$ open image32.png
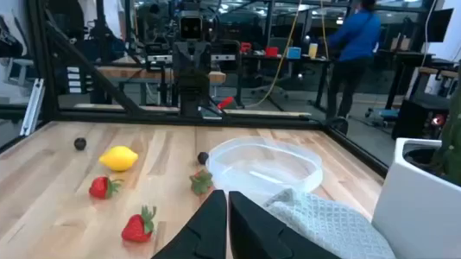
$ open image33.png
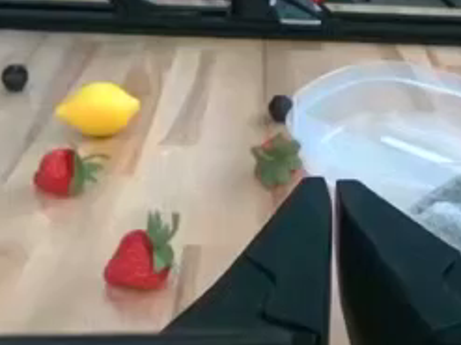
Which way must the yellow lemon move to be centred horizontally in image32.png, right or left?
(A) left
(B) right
B
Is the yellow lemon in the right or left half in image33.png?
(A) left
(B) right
A
